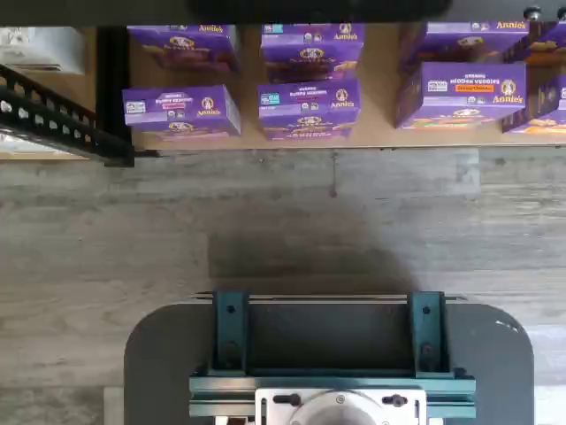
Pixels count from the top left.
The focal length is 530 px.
* **est. distance pixel <398, 104> to pixel <409, 243> (inches):** 10.3
* **pixel <409, 243> observed depth (inches):** 39.3
* **sensor-to-pixel <153, 390> distance (inches):** 26.4
* **Euclidean distance pixel <373, 350> to pixel <153, 390> (inches):** 11.0
* **Euclidean distance pixel <106, 353> to pixel <142, 193> (inches):** 12.2
